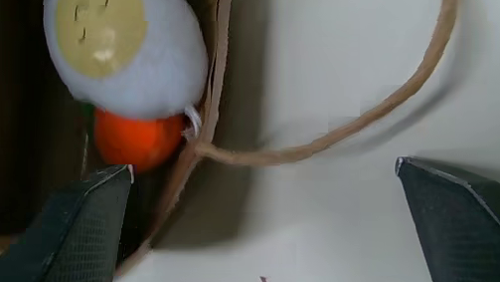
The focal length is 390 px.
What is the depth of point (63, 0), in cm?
13.8
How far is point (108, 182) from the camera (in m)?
0.088
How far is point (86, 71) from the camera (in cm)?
13.8
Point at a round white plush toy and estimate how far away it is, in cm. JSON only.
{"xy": [123, 33], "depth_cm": 13.2}
